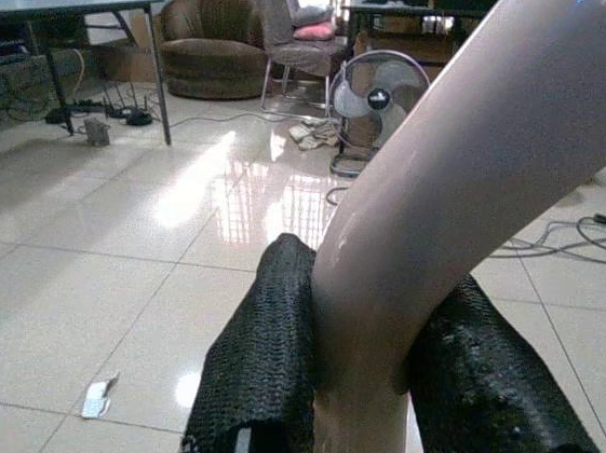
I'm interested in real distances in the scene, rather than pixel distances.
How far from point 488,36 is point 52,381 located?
109.7 centimetres

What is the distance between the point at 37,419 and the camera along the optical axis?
2.838 ft

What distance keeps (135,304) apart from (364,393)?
1.167 m

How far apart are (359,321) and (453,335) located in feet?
0.047

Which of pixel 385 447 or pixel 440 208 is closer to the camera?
pixel 440 208

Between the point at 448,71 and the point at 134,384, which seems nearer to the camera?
the point at 448,71

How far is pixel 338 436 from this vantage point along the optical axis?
0.293 ft

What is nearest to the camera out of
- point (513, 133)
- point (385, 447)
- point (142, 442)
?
point (513, 133)

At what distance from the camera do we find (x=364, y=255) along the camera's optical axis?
0.214ft

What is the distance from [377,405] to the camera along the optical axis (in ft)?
0.264

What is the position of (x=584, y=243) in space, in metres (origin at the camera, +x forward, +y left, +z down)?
(1.405, -0.929, 0.056)

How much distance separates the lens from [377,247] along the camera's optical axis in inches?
2.52

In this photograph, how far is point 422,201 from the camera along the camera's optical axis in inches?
2.41

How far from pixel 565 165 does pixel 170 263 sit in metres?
1.319

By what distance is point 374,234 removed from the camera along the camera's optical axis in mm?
64

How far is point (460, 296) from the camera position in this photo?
2.70 inches

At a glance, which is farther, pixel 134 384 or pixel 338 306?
pixel 134 384

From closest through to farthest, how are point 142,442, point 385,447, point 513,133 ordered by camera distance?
point 513,133 → point 385,447 → point 142,442

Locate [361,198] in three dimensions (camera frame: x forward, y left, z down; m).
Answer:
(0.067, -0.009, -0.004)

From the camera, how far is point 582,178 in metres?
0.061

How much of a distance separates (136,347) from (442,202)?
42.34 inches

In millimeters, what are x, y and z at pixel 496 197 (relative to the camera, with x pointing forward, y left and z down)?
(60, -27, -4)
